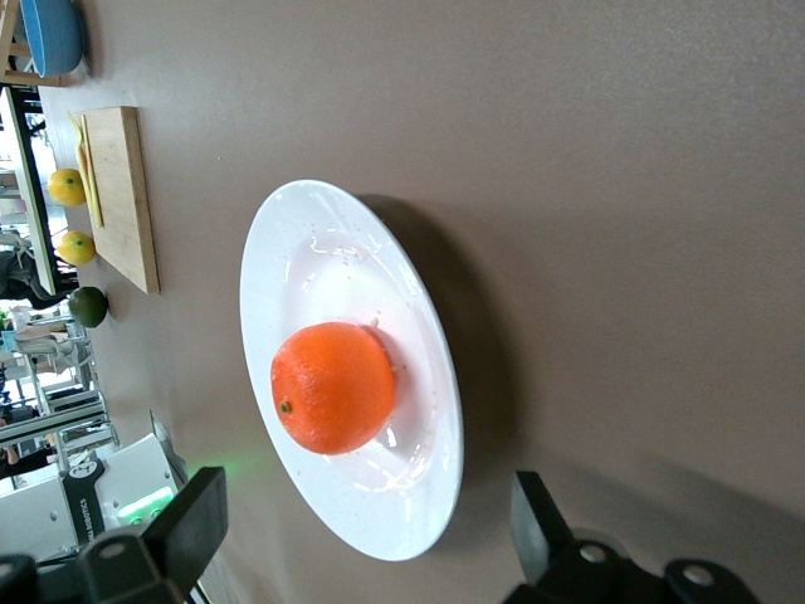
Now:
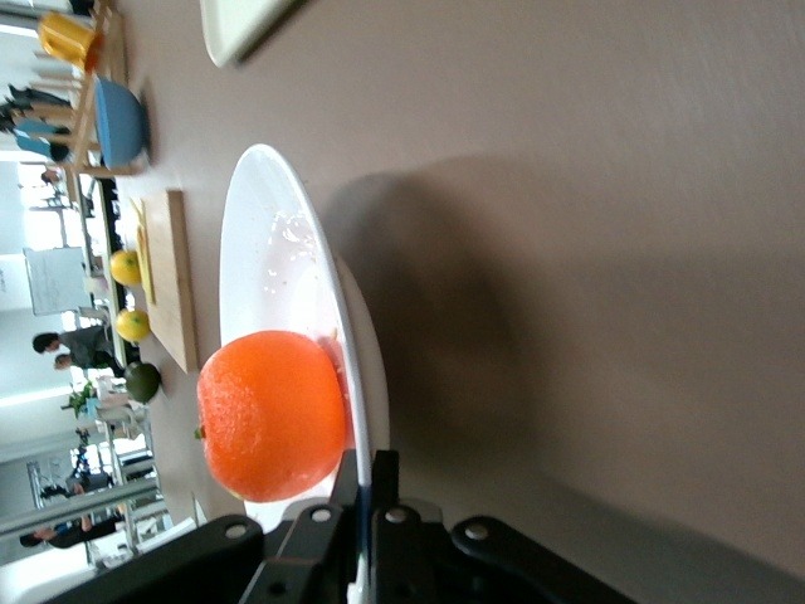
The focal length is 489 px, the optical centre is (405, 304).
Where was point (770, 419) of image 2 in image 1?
[647, 290]
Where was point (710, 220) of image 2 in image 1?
[622, 157]
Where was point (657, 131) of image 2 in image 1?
[593, 91]
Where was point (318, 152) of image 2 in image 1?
[305, 82]
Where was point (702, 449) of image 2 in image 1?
[606, 314]
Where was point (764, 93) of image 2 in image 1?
[661, 72]
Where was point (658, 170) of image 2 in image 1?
[592, 120]
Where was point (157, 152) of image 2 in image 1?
[101, 64]
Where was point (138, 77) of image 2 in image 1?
out of view
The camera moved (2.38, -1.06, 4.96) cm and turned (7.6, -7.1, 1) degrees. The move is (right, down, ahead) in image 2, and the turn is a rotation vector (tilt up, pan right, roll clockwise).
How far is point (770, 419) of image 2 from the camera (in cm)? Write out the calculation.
Same point in image 1: (647, 290)
Lens distortion: small
Without the rotation = (647, 290) rotated by (-7.6, 7.1, -1) degrees = (730, 351)
Parallax in y = 351 - 419 = -68 px
Pixels from centre = 351 - 304 = 47 px
Depth = (focal length × move down - pixels from centre × move ahead) / parallax = (489 × (-1.06) - 47 × 4.96) / (-68) = (-518.34 - 233.12) / (-68) = -751.46 / (-68) = 11.1 cm
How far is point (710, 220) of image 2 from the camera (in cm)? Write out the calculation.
Same point in image 1: (622, 157)
Lens distortion: small
Without the rotation = (622, 157) rotated by (-7.6, 7.1, -1) degrees = (688, 214)
Parallax in x = 688 - 710 = -22 px
Pixels from centre = 688 - 405 = 283 px
Depth = (focal length × move right - pixels from centre × move ahead) / parallax = (489 × 2.38 - 283 × 4.96) / (-22) = (1163.82 - 1403.68) / (-22) = -239.86 / (-22) = 10.9 cm
